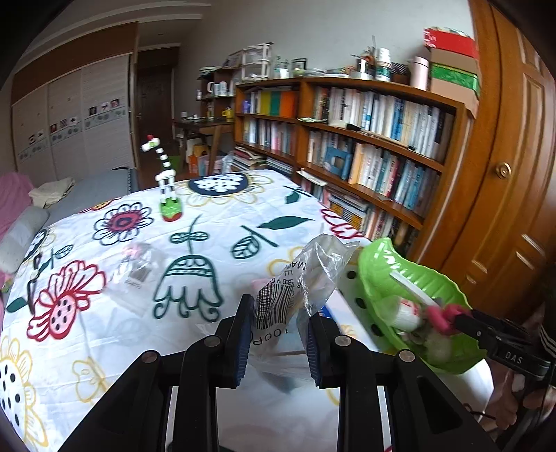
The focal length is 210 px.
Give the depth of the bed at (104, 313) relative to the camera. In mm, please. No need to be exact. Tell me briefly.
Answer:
Depth: 206 mm.
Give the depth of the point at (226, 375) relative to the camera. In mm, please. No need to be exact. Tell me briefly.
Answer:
Depth: 65 mm.
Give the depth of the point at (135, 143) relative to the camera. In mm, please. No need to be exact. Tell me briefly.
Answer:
Depth: 2543 mm.
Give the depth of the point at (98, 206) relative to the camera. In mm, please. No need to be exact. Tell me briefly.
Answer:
Depth: 404 mm.
